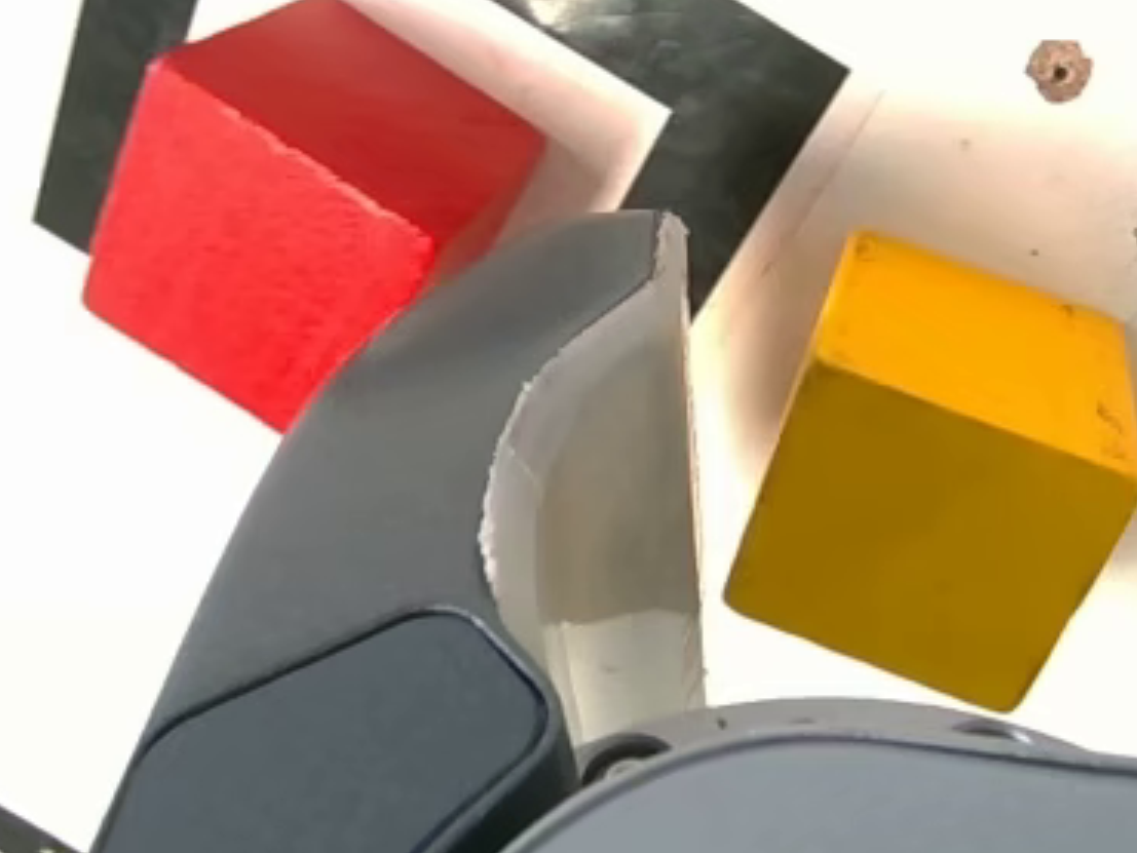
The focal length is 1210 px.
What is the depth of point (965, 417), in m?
0.133
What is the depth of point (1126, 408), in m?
0.145
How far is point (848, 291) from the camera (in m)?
0.150
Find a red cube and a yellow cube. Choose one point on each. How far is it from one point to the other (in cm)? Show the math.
Red cube: pixel (306, 173), depth ≈ 14.1 cm
Yellow cube: pixel (959, 472), depth ≈ 13.6 cm
Difference in the image plane ≈ 8.3 cm
Depth difference = 14.1 - 13.6 = 0.5 cm
Distance = √(difference in the image plane² + depth difference²) = √(8.3² + 0.5²) = 8.3 cm
